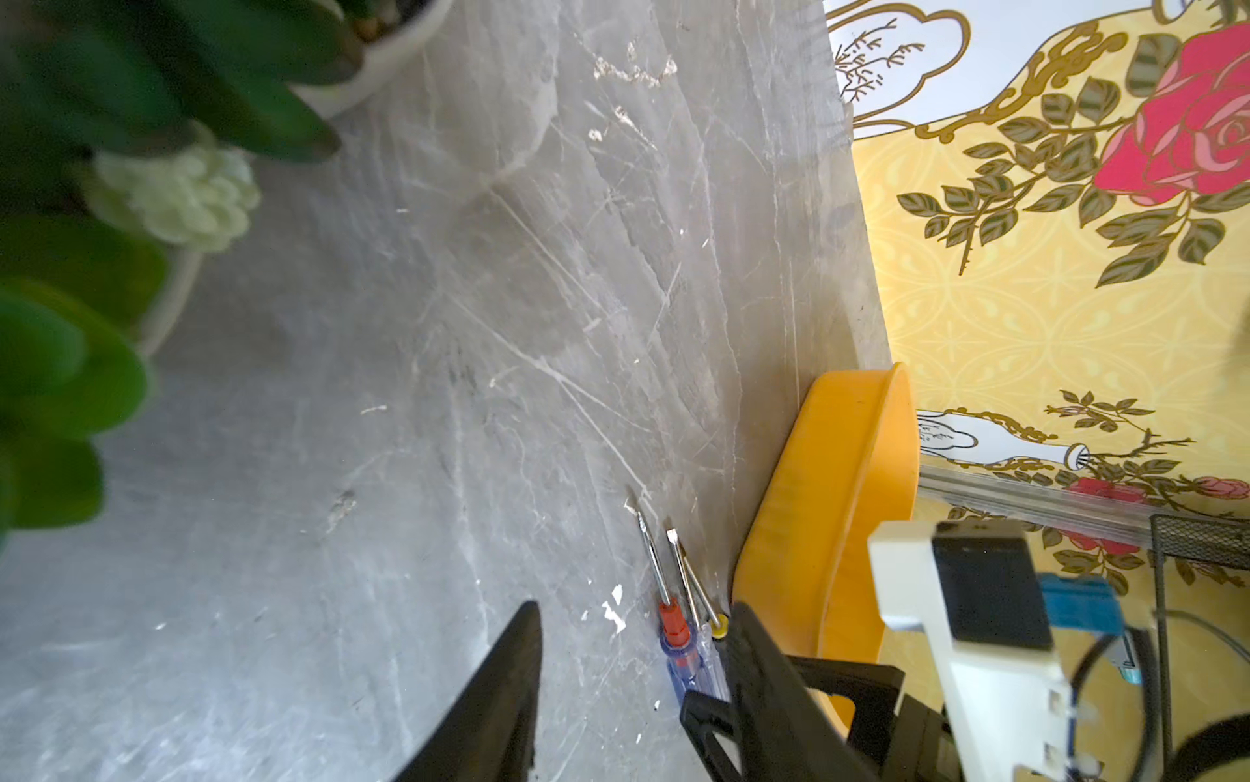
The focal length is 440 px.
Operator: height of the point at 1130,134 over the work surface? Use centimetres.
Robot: 18.7 centimeters
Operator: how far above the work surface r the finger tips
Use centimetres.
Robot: 8.6 centimeters
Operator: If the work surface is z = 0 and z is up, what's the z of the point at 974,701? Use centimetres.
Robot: 13.9 centimeters
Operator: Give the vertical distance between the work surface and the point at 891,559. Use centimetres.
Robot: 11.3 centimeters
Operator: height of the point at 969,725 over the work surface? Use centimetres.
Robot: 13.8 centimeters
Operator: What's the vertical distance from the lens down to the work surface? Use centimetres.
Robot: 14.8 centimeters
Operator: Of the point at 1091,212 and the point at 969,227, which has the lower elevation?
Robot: the point at 969,227
